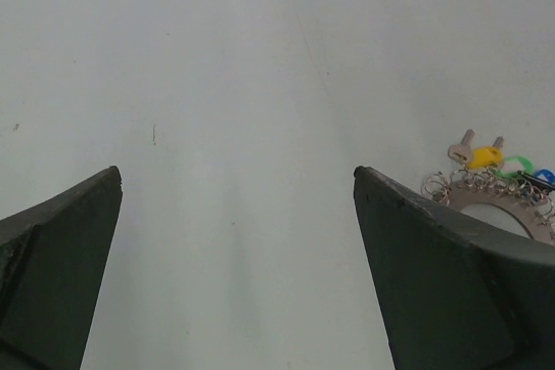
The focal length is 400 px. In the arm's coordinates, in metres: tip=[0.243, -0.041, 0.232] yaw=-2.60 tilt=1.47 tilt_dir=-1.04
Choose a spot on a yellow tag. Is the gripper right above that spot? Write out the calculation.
Yellow tag: pixel (486, 154)
Going straight down, the gripper lands at: (214, 300)
Error right in the image ≈ 0.300 m
Error up in the image ≈ 0.153 m
Image right, in the arm's axes = (cos(yaw), sin(yaw)) = (cos(-2.60), sin(-2.60)) = (-0.857, -0.516)
Image up, in the arm's axes = (-sin(yaw), cos(yaw)) = (0.516, -0.857)
Move = error right × image right + error up × image up = 0.300 × (-0.857, -0.516) + 0.153 × (0.516, -0.857) = (-0.178, -0.286) m
Goal = tip + move = (0.243, -0.041) + (-0.178, -0.286) = (0.065, -0.327) m
Length of the move = √((-0.178)² + (-0.286)²) = 0.337 m
Lined up (within 0.02 m)? 0.337 ≥ 0.02, so no
